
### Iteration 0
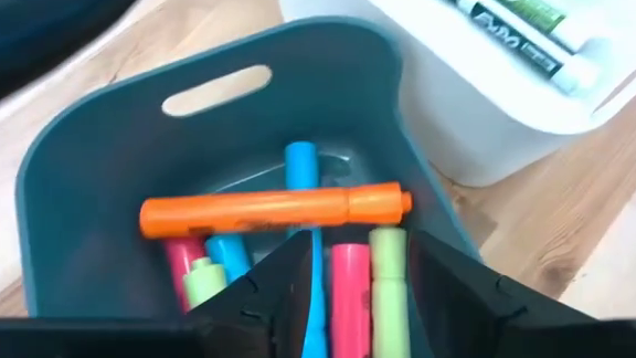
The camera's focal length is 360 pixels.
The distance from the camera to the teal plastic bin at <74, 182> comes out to 0.133 m.
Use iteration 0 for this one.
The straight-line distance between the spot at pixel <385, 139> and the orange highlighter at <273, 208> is 0.062 m.

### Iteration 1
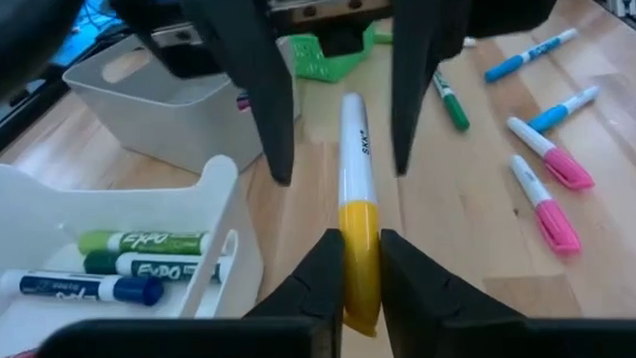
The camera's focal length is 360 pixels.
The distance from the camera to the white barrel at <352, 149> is 0.123 m.
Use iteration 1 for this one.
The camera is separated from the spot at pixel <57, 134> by 0.438 m.
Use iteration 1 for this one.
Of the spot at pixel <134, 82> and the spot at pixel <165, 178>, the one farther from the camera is the spot at pixel <134, 82>.
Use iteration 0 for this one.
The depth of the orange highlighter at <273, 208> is 0.156 m.
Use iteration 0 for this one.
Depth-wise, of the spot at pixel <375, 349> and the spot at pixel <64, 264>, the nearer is the spot at pixel <64, 264>.
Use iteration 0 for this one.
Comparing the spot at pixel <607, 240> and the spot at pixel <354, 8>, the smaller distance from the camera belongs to the spot at pixel <354, 8>.
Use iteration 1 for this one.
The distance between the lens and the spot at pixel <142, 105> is 0.278 m.
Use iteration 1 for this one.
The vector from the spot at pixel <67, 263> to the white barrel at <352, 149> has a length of 0.254 m.
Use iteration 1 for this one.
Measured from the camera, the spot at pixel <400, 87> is 0.118 m away.
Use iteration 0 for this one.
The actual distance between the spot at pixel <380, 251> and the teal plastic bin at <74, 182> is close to 0.124 m.
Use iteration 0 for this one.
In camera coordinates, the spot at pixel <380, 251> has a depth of 0.159 m.
